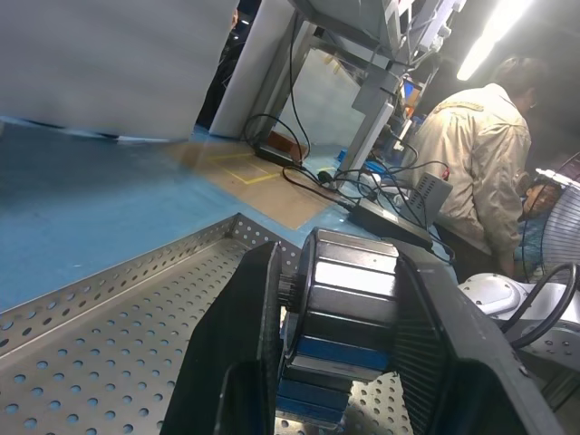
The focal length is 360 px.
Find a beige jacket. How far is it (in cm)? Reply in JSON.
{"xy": [476, 131], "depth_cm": 137.0}
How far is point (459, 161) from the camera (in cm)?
136.2
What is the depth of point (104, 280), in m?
0.302
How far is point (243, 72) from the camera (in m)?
0.954
